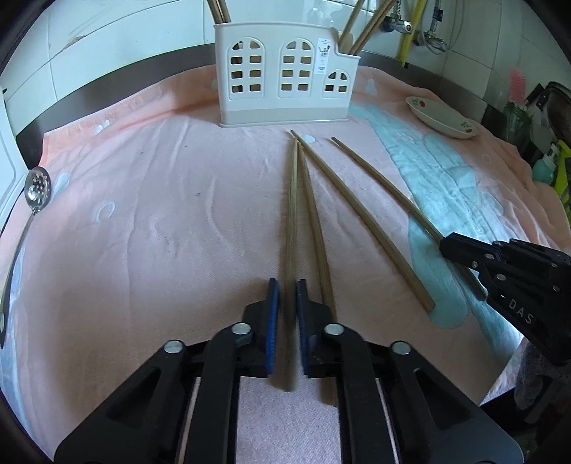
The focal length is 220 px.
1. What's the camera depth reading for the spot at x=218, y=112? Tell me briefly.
About 29.3 cm.
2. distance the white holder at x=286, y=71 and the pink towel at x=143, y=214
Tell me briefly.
Close to 22.5 cm.
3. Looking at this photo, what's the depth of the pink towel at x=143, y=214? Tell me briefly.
Around 15.6 cm.
